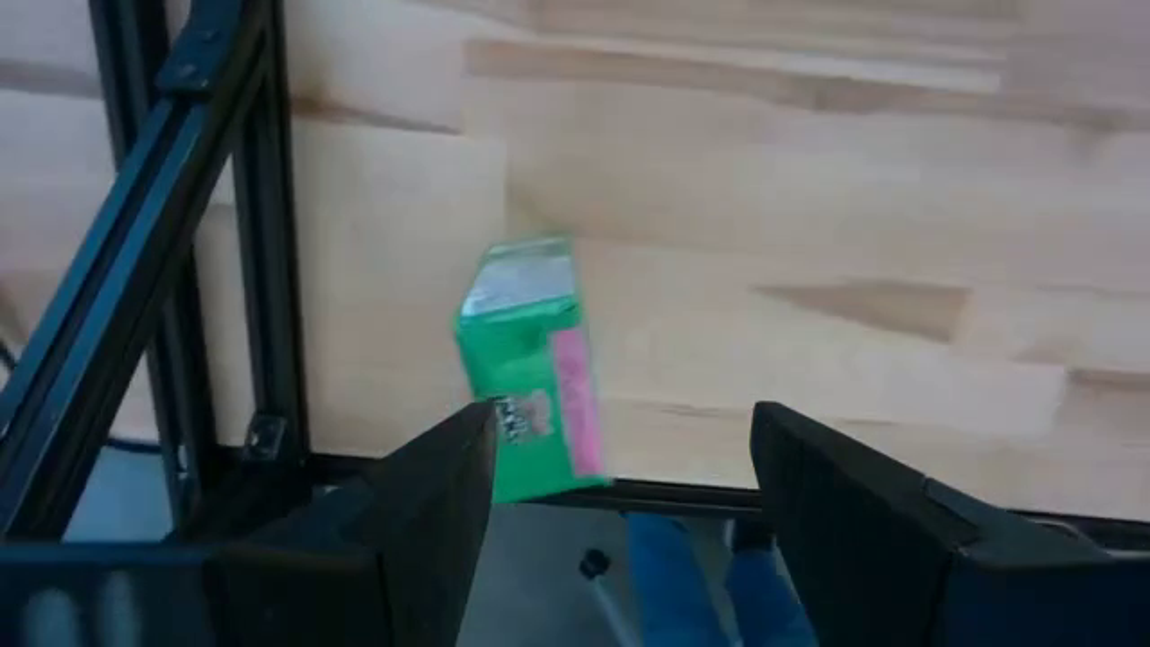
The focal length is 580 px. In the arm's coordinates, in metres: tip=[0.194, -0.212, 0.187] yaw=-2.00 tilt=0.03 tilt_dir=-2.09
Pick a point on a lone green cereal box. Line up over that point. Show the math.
Lone green cereal box: pixel (527, 367)
Spot straight below the gripper: (588, 229)
Error right in the picture: about -0.025 m
Error up in the picture: about -0.022 m
Picture right, in the arm's axes = (cos(yaw), sin(yaw)) = (cos(-2.00), sin(-2.00)) = (-0.416, -0.909)
Picture up, in the arm's axes = (-sin(yaw), cos(yaw)) = (0.909, -0.416)
Move = error right * picture right + error up * picture up = -0.025 * (-0.416, -0.909) + (-0.022) * (0.909, -0.416) = (-0.010, 0.032) m
Goal = tip + move = (0.194, -0.212) + (-0.010, 0.032) = (0.184, -0.180) m
Length of the move = sqrt((-0.010)^2 + 0.032^2) = 0.034 m
Lined up already (within 0.02 m)? 0.034 >= 0.02, so no
